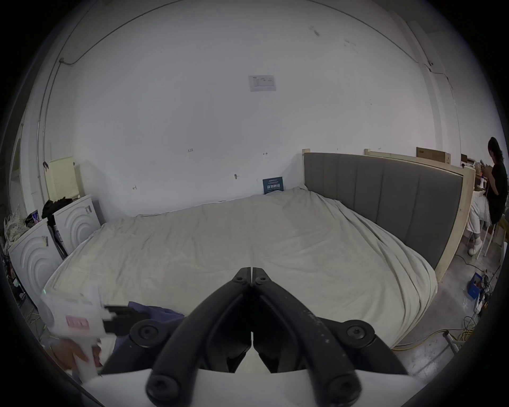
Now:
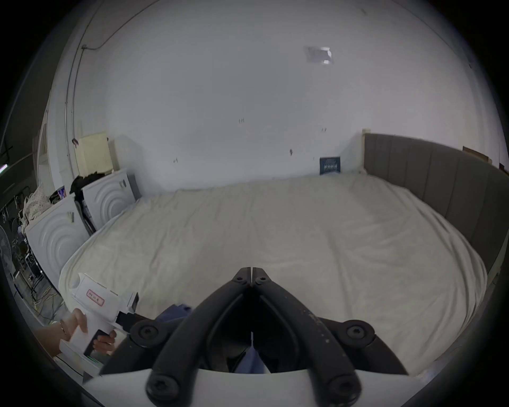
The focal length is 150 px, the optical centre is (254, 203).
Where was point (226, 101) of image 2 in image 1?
[177, 131]
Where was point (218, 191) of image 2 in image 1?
[171, 216]
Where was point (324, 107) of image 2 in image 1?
[266, 132]
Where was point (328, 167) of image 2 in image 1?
[271, 186]
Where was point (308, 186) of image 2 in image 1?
[248, 207]
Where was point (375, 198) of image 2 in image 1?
[305, 212]
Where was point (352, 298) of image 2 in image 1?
hidden
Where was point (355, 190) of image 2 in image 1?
[288, 207]
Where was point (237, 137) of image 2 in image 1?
[188, 165]
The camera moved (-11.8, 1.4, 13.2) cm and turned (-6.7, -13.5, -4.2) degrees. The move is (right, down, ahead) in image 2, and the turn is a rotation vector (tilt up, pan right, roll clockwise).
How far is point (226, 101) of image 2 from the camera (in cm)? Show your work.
In image 1: (177, 131)
Lens distortion: too large to triangulate
Estimated depth: about 94.8 cm
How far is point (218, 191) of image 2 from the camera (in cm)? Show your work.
In image 1: (171, 216)
Lens distortion: too large to triangulate
Estimated depth: about 100.1 cm
